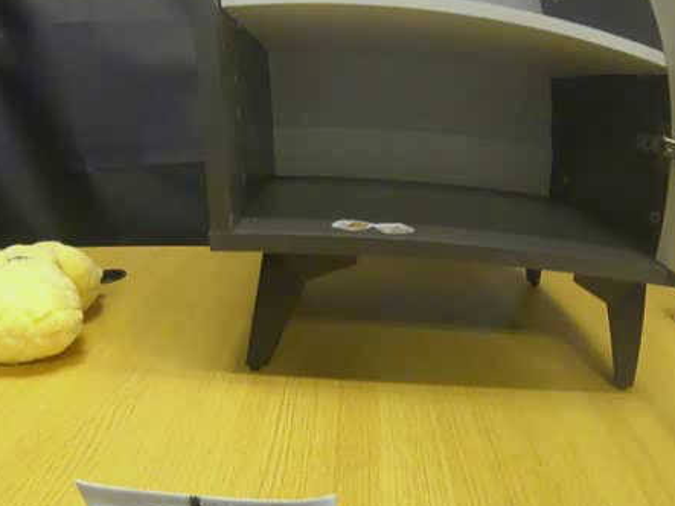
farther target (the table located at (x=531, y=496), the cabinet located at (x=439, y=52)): The cabinet
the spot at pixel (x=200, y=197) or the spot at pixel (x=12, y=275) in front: The spot at pixel (x=12, y=275)
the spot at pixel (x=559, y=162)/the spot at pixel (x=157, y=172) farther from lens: The spot at pixel (x=157, y=172)
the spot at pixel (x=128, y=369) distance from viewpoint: 36.6 centimeters
